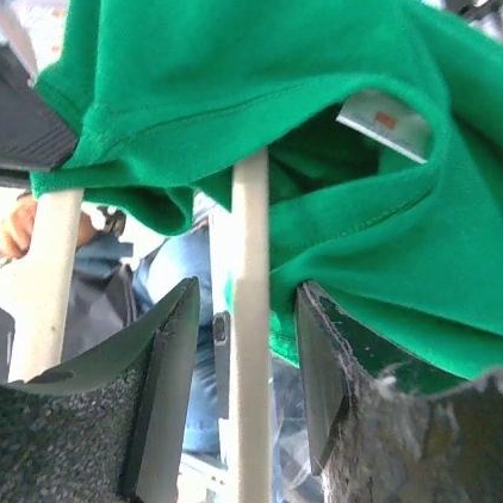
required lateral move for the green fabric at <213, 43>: left
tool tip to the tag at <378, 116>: 6.9 cm
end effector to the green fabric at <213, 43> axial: 5.4 cm
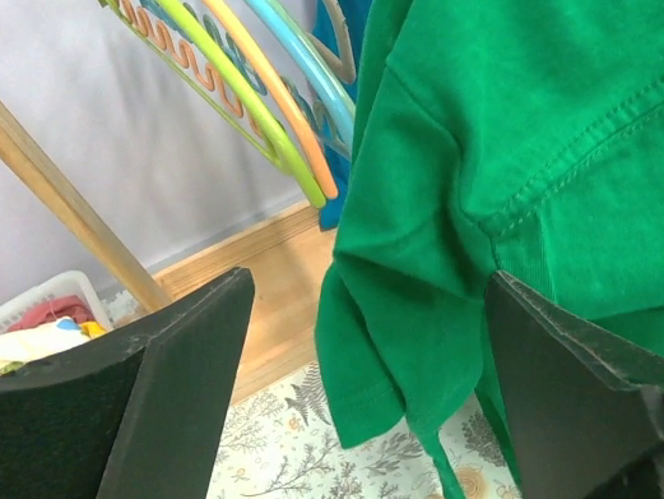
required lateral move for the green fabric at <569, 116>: right
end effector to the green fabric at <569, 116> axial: 2.9 cm
